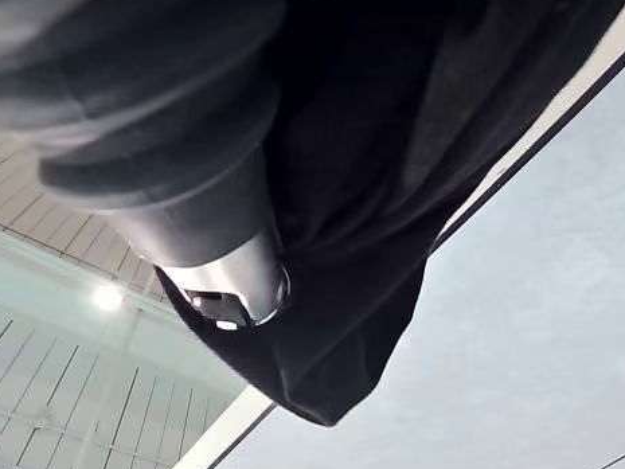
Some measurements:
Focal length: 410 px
Is point (551, 50) more than 39 mm from where the picture was taken? Answer yes or no. -> yes
Depth reading at point (442, 35) in millimeters? Digits only. -> 67
Tell me the distance from the camera to point (335, 367). Report lengths in millimeters. Digits only. -> 122
What distance is point (174, 218) from the camera at in millimeters? Digits only. -> 58
What is the direct line distance between point (551, 50) and point (442, 35) in millimeters? Digits only. -> 20
Distance of point (433, 78) from the lens in millimeters? Digits only. -> 71
How far is point (249, 192) from where the picture was taken in millimeters? Digits only. -> 62
